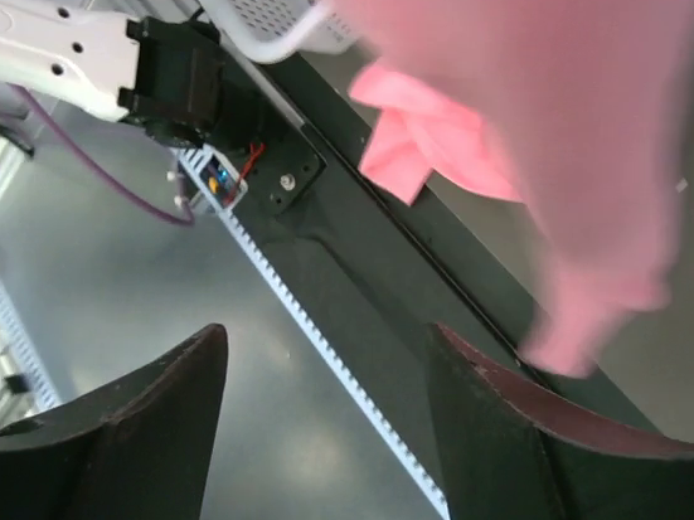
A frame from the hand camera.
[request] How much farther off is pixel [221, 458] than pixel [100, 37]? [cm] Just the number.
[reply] 17.3
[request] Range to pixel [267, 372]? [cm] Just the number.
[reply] 47.4
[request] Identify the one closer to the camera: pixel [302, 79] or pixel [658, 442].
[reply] pixel [658, 442]
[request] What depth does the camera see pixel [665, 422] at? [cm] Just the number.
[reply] 32.8
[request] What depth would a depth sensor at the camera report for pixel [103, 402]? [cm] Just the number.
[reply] 8.5
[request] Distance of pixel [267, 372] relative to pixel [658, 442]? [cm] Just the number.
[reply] 43.0
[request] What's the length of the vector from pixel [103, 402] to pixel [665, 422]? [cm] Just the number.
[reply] 36.2
